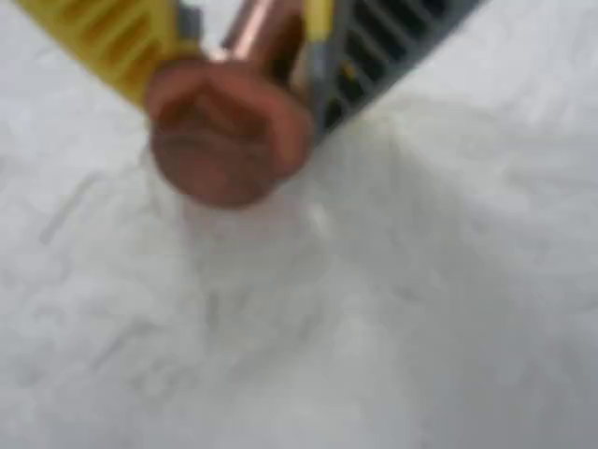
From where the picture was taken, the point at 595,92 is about 104 mm away.
